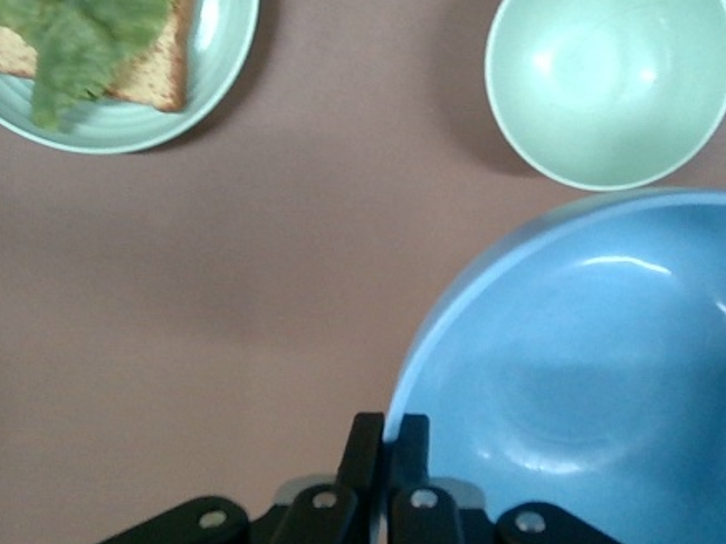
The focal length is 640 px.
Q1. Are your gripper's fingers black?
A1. Yes, they are.

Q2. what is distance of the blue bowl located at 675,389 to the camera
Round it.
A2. 7 in

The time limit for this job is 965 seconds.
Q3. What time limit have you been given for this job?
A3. 965 seconds

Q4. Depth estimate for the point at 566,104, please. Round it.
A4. 15 in

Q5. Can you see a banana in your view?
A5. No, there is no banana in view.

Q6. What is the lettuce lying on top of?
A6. A slice of bread

